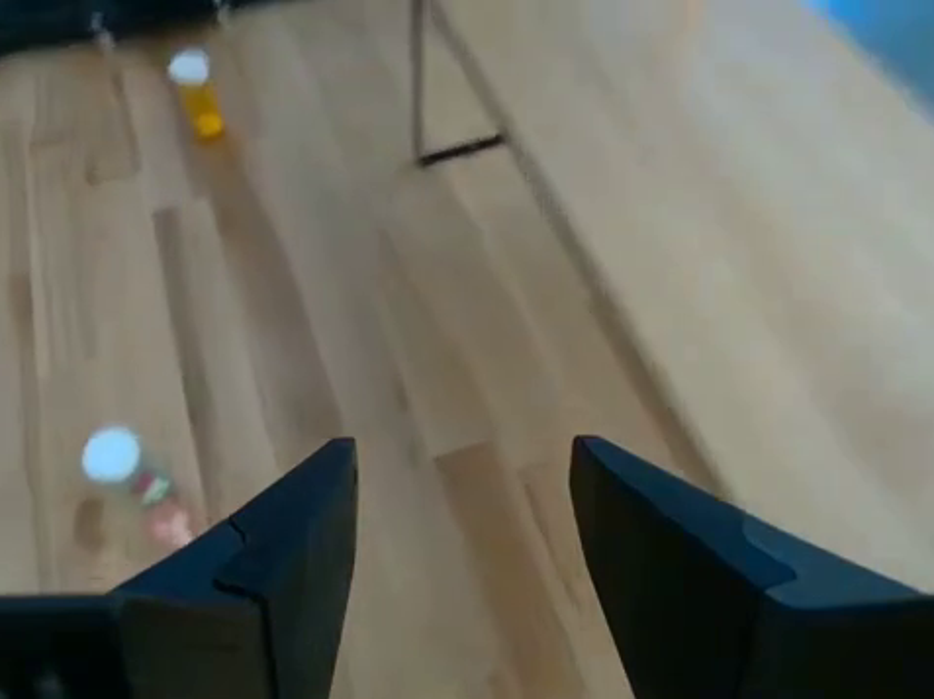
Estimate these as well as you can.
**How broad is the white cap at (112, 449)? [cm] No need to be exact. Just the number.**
3

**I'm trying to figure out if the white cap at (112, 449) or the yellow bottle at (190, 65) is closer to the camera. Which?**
white cap

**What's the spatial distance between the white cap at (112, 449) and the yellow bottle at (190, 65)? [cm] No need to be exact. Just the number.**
29

